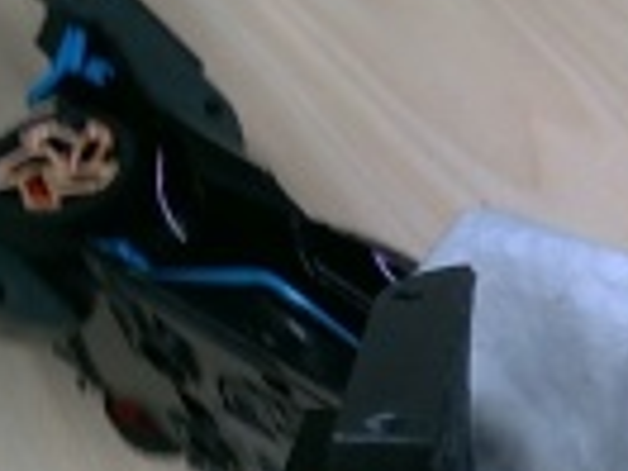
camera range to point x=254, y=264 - 13.7 cm
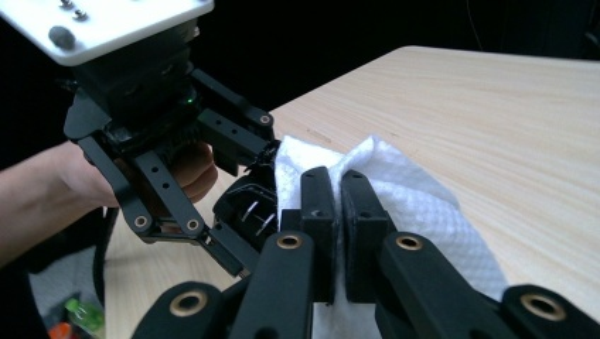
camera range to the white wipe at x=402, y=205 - 10.3 cm
